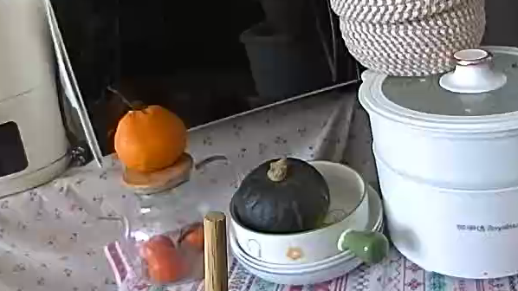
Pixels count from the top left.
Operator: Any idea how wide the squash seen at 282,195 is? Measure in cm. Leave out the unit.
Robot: 10.1
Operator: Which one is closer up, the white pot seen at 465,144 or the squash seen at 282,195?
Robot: white pot
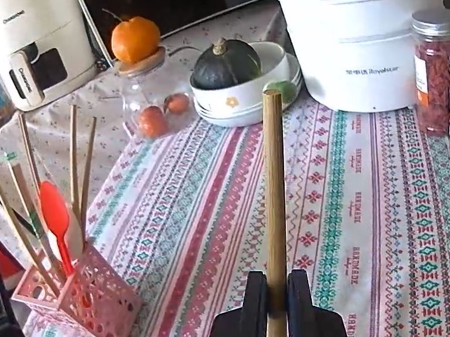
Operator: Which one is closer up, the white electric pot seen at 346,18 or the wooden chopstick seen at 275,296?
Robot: wooden chopstick
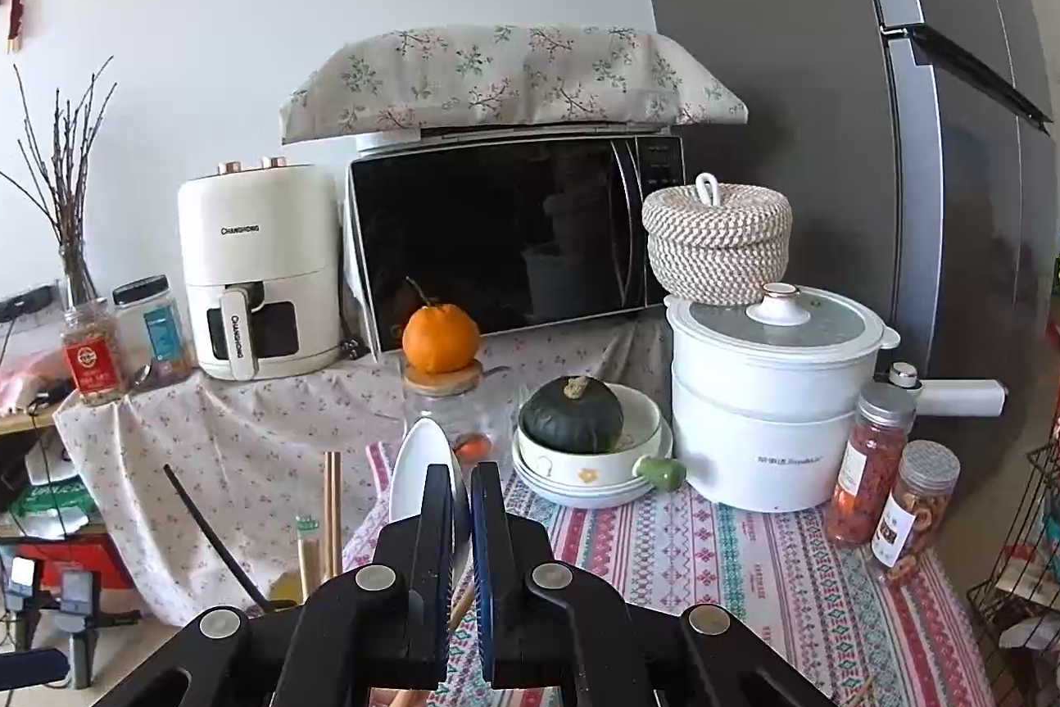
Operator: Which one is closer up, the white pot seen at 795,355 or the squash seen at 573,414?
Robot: white pot
